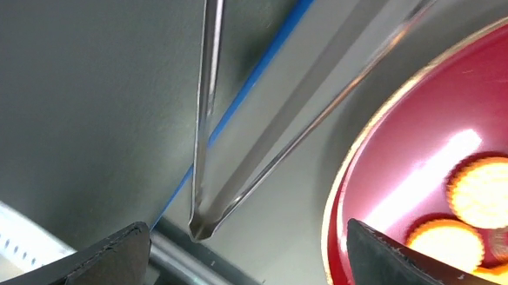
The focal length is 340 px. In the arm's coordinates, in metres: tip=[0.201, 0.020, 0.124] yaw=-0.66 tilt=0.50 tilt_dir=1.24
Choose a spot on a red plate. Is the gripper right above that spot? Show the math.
Red plate: pixel (453, 114)
Where the gripper would land: (275, 152)
Offset right in the image ≈ 0.112 m
Offset up in the image ≈ 0.033 m
Image right, in the arm's axes = (cos(yaw), sin(yaw)) = (cos(-0.66), sin(-0.66)) = (0.790, -0.613)
Image up, in the arm's axes = (-sin(yaw), cos(yaw)) = (0.613, 0.790)
Move = offset right * image right + offset up * image up = 0.112 * (0.790, -0.613) + 0.033 * (0.613, 0.790) = (0.109, -0.043) m
Goal = tip + move = (0.201, 0.020) + (0.109, -0.043) = (0.310, -0.023) m
Distance to move = sqrt(0.109^2 + (-0.043)^2) = 0.117 m
Lined up (within 0.02 m)? 0.117 >= 0.02, so no
